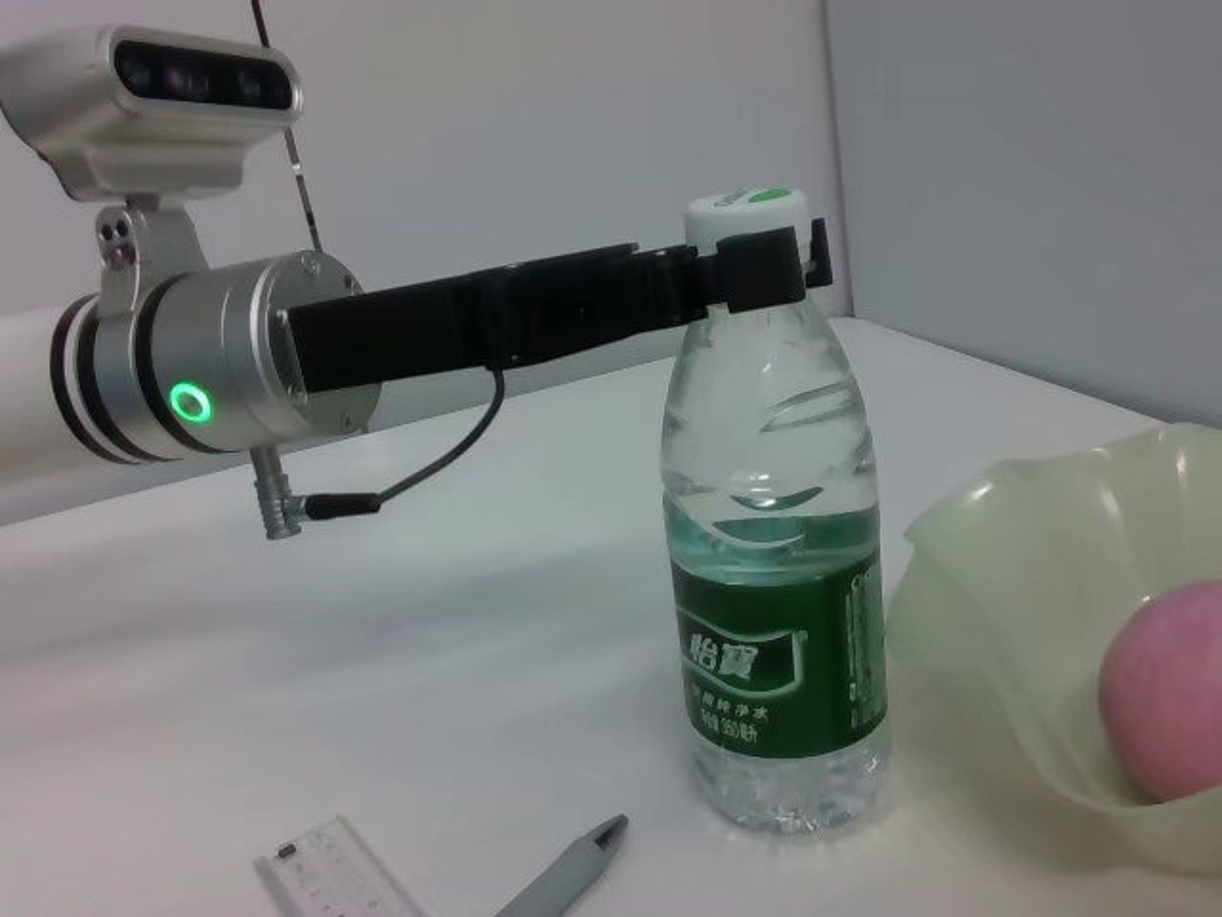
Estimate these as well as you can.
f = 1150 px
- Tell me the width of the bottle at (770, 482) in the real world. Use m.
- Approx. 0.056 meters.
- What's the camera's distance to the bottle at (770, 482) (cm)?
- Approx. 29.7 centimeters.
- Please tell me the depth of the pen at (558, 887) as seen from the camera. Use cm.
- Approx. 32.2 centimeters.
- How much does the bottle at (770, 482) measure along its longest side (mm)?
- Approx. 152 millimeters.
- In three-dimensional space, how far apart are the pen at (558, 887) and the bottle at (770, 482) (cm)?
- Approx. 12.8 centimeters.
